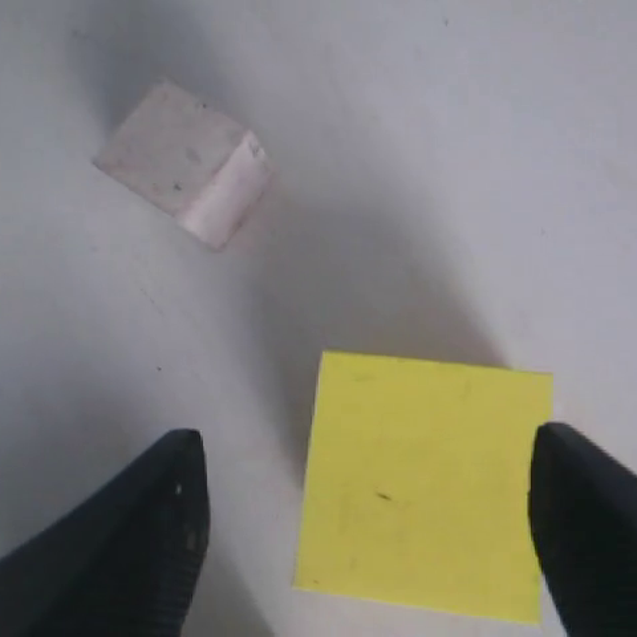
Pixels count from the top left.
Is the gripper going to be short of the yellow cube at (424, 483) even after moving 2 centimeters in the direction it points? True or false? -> True.
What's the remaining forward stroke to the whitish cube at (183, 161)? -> Something like 12.5 centimeters.
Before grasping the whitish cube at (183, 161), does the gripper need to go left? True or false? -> True.
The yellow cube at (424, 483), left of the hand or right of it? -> Right, that's it.
